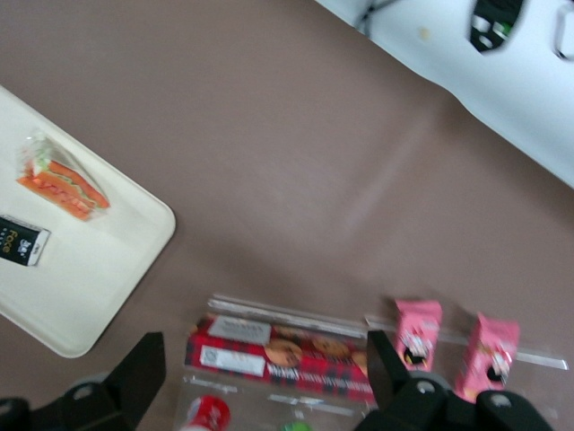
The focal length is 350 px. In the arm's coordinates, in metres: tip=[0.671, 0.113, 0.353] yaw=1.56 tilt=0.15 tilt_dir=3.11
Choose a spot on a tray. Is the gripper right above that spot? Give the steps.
Tray: pixel (108, 269)
Going straight down, the gripper lands at: (285, 257)
Error right in the picture ≈ -0.262 m
Error up in the picture ≈ -0.012 m
Picture right, in the arm's axes = (cos(yaw), sin(yaw)) = (cos(1.56), sin(1.56)) = (0.011, 1.000)
Picture up, in the arm's axes = (-sin(yaw), cos(yaw)) = (-1.000, 0.011)
Move = error right × picture right + error up × picture up = -0.262 × (0.011, 1.000) + (-0.012) × (-1.000, 0.011) = (0.009, -0.262) m
New position = tip + move = (0.671, 0.113) + (0.009, -0.262) = (0.680, -0.149) m
Length of the move = √(0.009² + (-0.262)²) = 0.262 m
Lined up (within 0.02 m)? 0.262 ≥ 0.02, so no
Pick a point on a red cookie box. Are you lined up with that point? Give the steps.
Red cookie box: pixel (288, 349)
Going straight down, the gripper lands at: (285, 257)
Error right in the picture ≈ 0.003 m
Error up in the picture ≈ -0.099 m
Picture right, in the arm's axes = (cos(yaw), sin(yaw)) = (cos(1.56), sin(1.56)) = (0.011, 1.000)
Picture up, in the arm's axes = (-sin(yaw), cos(yaw)) = (-1.000, 0.011)
Move = error right × picture right + error up × picture up = 0.003 × (0.011, 1.000) + (-0.099) × (-1.000, 0.011) = (0.099, 0.002) m
New position = tip + move = (0.671, 0.113) + (0.099, 0.002) = (0.770, 0.115) m
Length of the move = √(0.099² + 0.002²) = 0.099 m
Lined up (within 0.02 m)? 0.099 ≥ 0.02, so no
